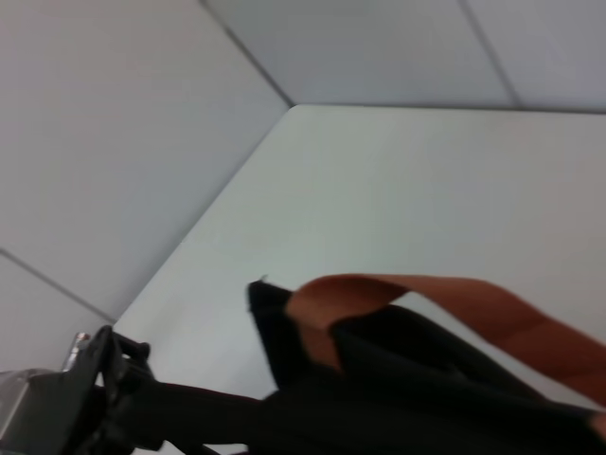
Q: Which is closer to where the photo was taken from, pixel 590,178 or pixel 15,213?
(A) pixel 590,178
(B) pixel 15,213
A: (A) pixel 590,178
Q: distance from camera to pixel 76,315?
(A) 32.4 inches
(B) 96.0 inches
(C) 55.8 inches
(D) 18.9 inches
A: (A) 32.4 inches
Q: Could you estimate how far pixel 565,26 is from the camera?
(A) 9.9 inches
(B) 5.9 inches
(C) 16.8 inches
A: (C) 16.8 inches
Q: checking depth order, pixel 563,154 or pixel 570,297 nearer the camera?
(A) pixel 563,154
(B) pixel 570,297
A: (B) pixel 570,297
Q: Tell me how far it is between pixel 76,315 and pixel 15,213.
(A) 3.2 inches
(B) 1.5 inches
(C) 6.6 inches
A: (C) 6.6 inches
